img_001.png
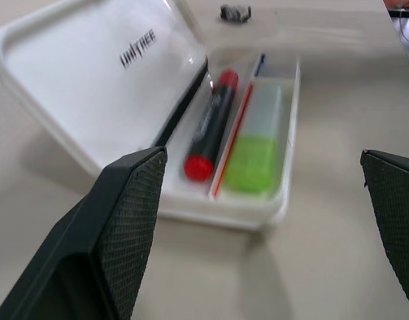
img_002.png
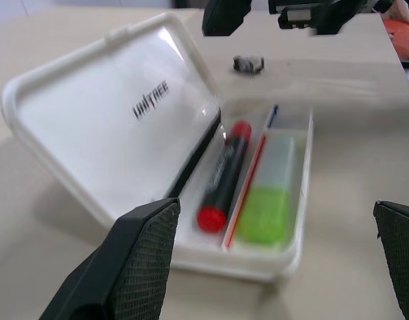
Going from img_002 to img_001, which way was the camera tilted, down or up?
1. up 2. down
2.
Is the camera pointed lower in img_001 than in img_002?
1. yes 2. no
1.
